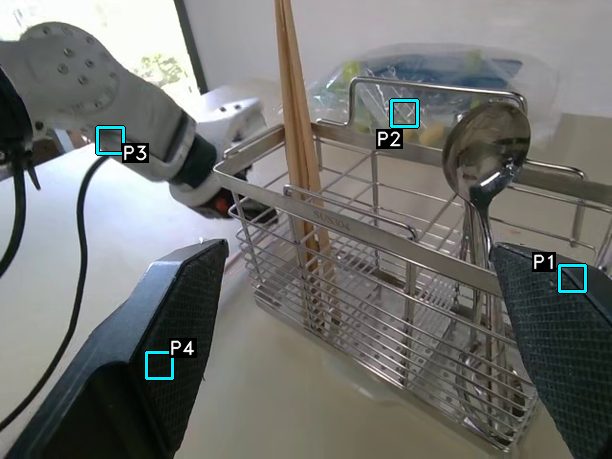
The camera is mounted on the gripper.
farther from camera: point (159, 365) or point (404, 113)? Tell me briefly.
Point (404, 113), by depth.
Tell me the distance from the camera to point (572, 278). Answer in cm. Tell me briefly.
About 7.2 cm.
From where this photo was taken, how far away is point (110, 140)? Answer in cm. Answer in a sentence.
It's about 26.5 cm away.
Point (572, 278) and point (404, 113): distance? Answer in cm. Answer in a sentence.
I get 50.9 cm.
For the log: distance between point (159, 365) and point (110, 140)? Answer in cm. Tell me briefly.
Around 24.6 cm.
